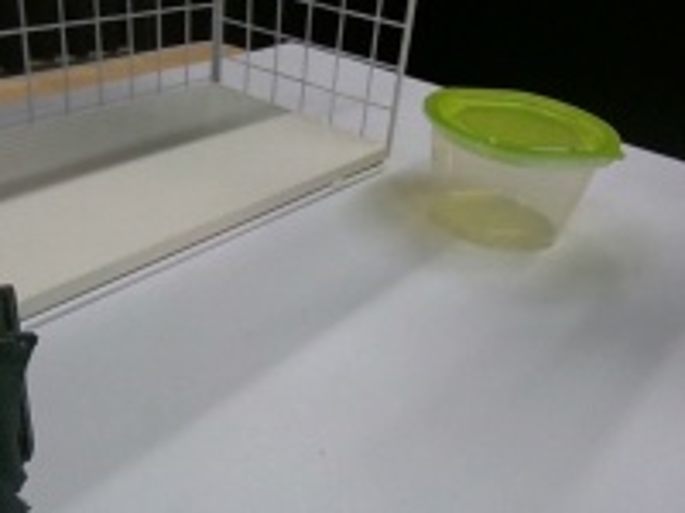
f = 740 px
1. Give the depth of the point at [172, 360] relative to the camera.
29 cm
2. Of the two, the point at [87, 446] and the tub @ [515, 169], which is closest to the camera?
The point at [87, 446]
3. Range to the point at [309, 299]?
34 cm
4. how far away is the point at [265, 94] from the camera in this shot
59 cm
